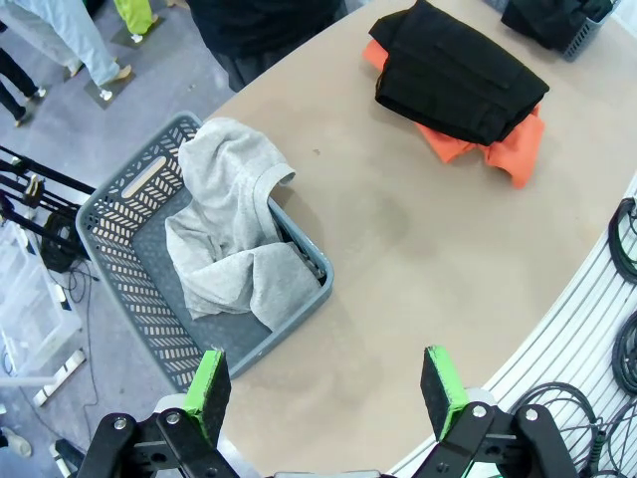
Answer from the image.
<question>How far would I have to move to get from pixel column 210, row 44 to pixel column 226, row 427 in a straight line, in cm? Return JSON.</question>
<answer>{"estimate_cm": 77.3}</answer>
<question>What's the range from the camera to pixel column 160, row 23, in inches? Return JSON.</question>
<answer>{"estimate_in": 74.5}</answer>
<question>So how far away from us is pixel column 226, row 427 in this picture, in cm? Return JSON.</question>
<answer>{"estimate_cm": 45.1}</answer>
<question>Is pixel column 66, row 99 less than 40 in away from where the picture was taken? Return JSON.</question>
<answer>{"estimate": false}</answer>
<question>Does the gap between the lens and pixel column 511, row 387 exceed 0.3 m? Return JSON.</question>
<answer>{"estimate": true}</answer>
